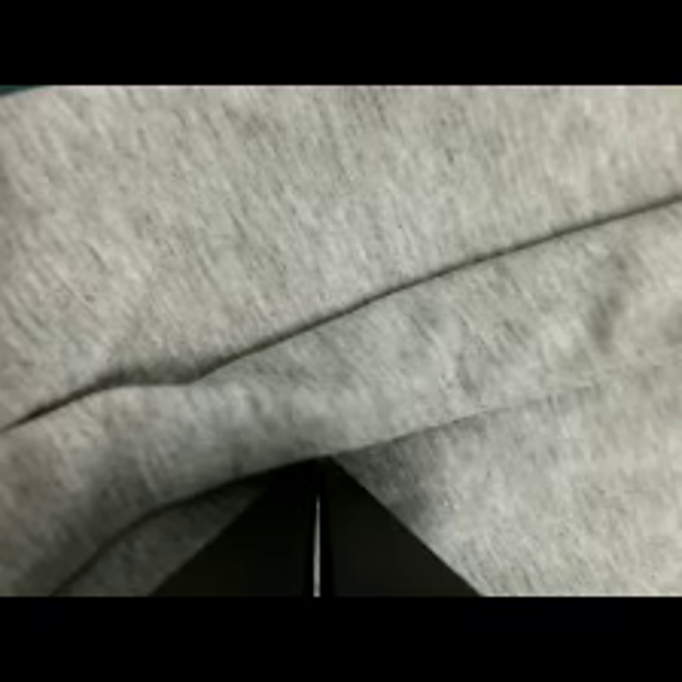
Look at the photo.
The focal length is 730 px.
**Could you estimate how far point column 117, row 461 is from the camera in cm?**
13.1 centimeters

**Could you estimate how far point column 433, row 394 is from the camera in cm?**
13.7 centimeters

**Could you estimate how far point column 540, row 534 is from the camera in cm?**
14.7 centimeters

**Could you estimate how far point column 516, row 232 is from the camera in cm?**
14.8 centimeters

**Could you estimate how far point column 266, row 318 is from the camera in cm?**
14.0 centimeters

